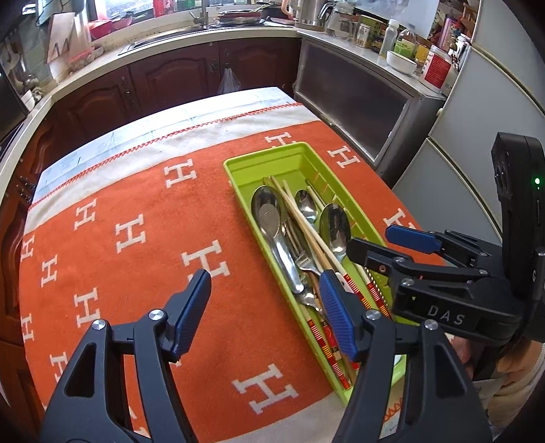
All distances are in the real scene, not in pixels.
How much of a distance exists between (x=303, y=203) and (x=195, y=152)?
19.2 centimetres

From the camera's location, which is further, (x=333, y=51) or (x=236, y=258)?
(x=333, y=51)

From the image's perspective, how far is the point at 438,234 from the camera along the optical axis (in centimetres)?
14.9

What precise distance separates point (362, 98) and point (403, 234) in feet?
2.140

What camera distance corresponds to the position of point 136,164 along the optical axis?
29.4 centimetres

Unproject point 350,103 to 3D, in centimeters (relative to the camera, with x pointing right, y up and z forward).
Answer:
(29.7, 43.9, 66.8)

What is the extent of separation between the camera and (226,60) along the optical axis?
681 mm

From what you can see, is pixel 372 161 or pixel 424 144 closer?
pixel 424 144

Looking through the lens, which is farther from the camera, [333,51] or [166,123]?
[333,51]

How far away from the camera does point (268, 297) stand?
0.212 m

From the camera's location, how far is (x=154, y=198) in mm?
262

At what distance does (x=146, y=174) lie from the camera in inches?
11.16

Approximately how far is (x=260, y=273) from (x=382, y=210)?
0.654ft

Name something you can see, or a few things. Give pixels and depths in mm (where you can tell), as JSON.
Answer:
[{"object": "grey cabinet", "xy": [358, 101], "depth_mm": 632}, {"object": "white bowl", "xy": [401, 61], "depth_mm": 432}, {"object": "sink", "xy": [161, 37]}, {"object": "lime green utensil tray", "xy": [236, 167], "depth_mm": 256}]

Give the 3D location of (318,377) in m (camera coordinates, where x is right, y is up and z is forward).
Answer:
(0.048, -0.159, 0.169)

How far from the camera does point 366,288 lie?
22.0cm

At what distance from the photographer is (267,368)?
6.79 inches

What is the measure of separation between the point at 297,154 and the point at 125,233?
0.855 feet
